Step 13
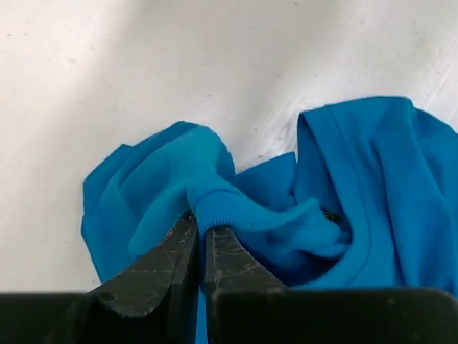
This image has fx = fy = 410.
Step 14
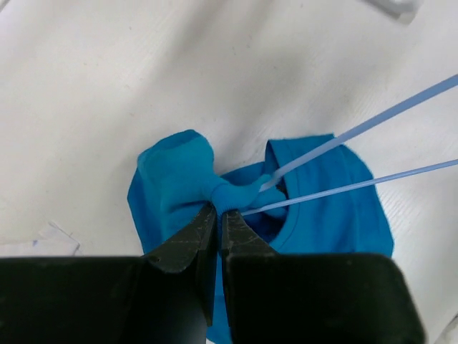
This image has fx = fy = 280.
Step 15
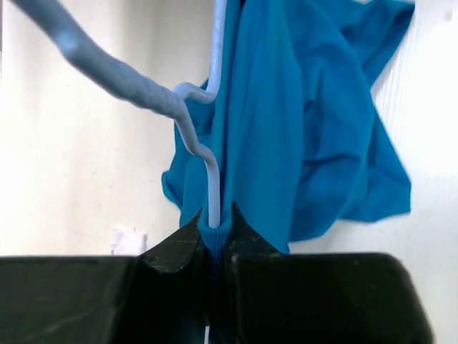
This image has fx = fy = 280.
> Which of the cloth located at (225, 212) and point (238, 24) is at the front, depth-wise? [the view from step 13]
the cloth located at (225, 212)
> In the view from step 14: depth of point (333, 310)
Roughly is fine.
3 cm
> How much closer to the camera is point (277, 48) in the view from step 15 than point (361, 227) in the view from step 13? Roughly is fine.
4 cm
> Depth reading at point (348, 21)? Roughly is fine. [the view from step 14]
35 cm
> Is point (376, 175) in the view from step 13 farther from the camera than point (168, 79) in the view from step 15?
no
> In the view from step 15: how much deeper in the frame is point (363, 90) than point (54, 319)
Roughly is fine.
20 cm
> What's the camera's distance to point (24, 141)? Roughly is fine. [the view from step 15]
43 cm
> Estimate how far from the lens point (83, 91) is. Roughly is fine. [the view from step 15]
38 cm
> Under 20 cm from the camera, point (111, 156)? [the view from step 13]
no
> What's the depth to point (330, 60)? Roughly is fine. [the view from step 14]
35 cm
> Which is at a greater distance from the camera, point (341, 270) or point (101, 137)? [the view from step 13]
point (101, 137)
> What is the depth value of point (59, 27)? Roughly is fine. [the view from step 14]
37 cm
